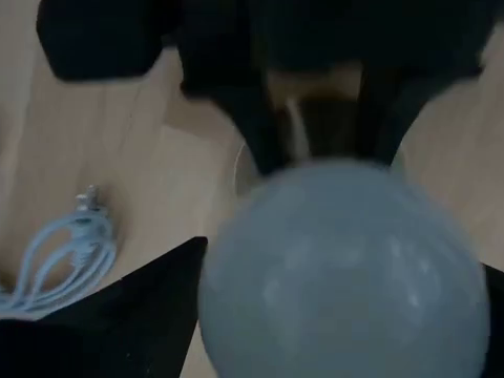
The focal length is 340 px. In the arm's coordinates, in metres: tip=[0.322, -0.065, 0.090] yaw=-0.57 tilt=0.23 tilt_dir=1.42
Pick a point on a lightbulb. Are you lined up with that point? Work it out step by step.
Lightbulb: pixel (343, 269)
Spot straight below the gripper: (303, 248)
Offset right in the image ≈ 0.008 m
Offset up in the image ≈ 0.010 m (as if seen from straight overhead; perspective puts the point's pixel below the landing spot)
Image right, in the arm's axes = (cos(yaw), sin(yaw)) = (cos(-0.57), sin(-0.57)) = (0.842, -0.540)
Image up, in the arm's axes = (-sin(yaw), cos(yaw)) = (0.540, 0.842)
Move = offset right · image right + offset up · image up = 0.008 · (0.842, -0.540) + 0.010 · (0.540, 0.842) = (0.012, 0.004) m
New position = tip + move = (0.322, -0.065) + (0.012, 0.004) = (0.334, -0.061) m
Length of the move = √(0.012² + 0.004²) = 0.013 m
Lined up (within 0.02 m)? 0.013 < 0.02, so yes
